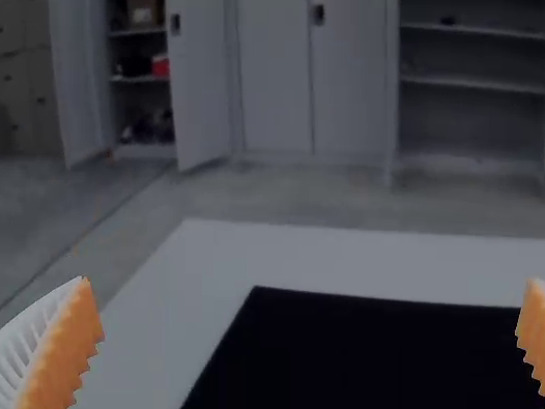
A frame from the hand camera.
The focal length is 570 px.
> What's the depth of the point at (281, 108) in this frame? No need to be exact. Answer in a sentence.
The picture puts the point at (281, 108) at a depth of 3.5 meters.
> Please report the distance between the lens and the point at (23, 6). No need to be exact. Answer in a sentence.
The point at (23, 6) has a depth from the camera of 3.7 meters.
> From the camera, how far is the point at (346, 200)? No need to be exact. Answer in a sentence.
The point at (346, 200) appears at a camera distance of 3.1 meters.
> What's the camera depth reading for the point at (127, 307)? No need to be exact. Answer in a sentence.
The picture puts the point at (127, 307) at a depth of 0.8 meters.
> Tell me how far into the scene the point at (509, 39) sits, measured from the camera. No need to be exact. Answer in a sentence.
The scene depth at the point at (509, 39) is 3.2 meters.
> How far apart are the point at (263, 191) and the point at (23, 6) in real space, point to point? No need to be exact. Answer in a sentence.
Between the point at (263, 191) and the point at (23, 6), the distance is 2.4 meters.
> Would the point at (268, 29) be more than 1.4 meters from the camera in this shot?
Yes
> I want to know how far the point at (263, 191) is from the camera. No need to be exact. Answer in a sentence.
Looking through the camera, the point at (263, 191) is about 3.3 meters away.
